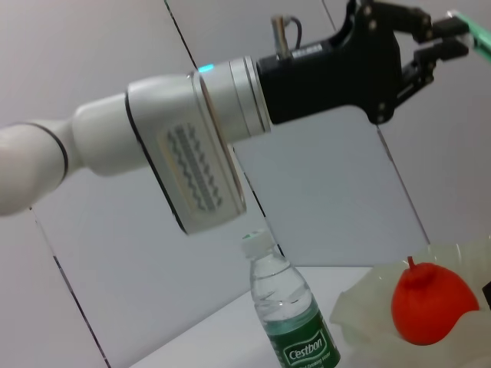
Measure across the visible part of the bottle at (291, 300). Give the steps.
Actual span ≈ 5.8 cm
Edge pixels: (258, 315), (310, 292)
Span in pixels = sqrt((310 - 258)^2 + (315 - 292)^2) = 57 px
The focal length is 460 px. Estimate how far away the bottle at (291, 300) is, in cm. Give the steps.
Distance from the camera = focal length * actual span / span in pixels = 460 * 5.8 / 57 = 46.8 cm
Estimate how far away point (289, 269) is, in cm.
46.7
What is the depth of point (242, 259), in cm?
97.6
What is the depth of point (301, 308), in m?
0.46
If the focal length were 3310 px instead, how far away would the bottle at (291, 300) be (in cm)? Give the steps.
Distance from the camera = focal length * actual span / span in pixels = 3310 * 5.8 / 57 = 336.8 cm
